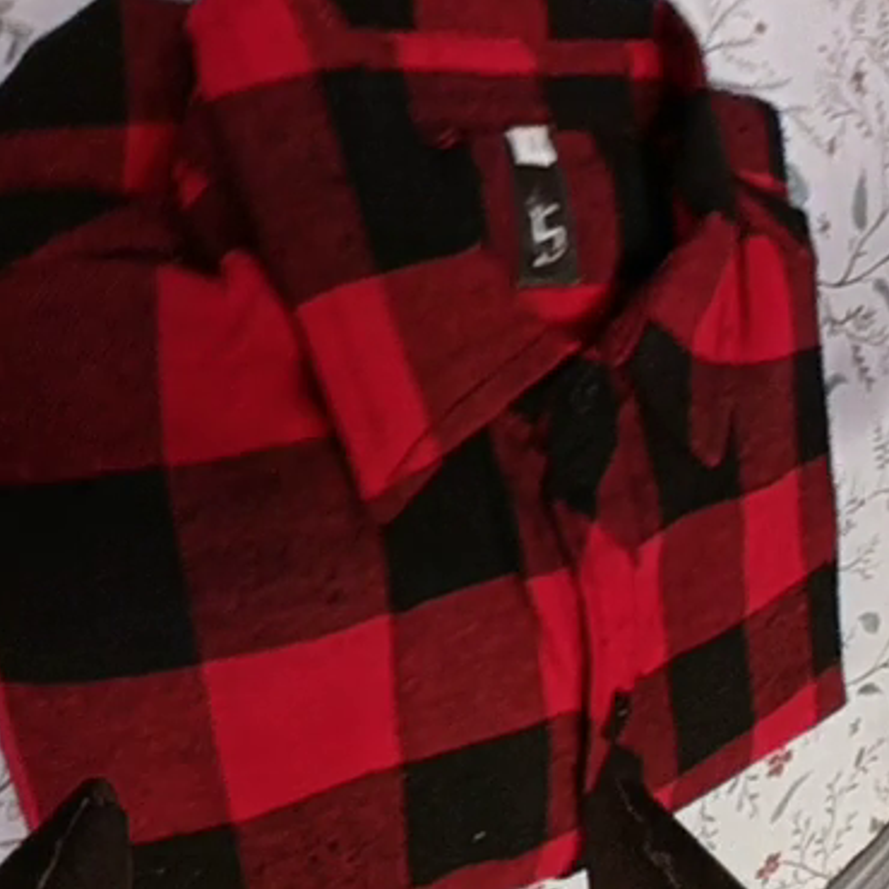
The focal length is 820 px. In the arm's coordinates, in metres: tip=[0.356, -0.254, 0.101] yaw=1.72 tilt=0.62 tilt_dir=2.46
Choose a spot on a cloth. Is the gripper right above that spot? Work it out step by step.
Cloth: pixel (335, 491)
Going straight down, the gripper lands at: (219, 681)
Offset right in the picture ≈ 0.023 m
Offset up in the picture ≈ 0.034 m
Picture right, in the arm's axes = (cos(yaw), sin(yaw)) = (cos(1.72), sin(1.72)) = (-0.149, 0.989)
Picture up, in the arm's axes = (-sin(yaw), cos(yaw)) = (-0.989, -0.149)
Move = offset right * picture right + offset up * picture up = 0.023 * (-0.149, 0.989) + 0.034 * (-0.989, -0.149) = (-0.037, 0.018) m
Goal = tip + move = (0.356, -0.254) + (-0.037, 0.018) = (0.319, -0.236) m
Length of the move = sqrt((-0.037)^2 + 0.018^2) = 0.041 m
Lined up (within 0.02 m)? 0.041 >= 0.02, so no
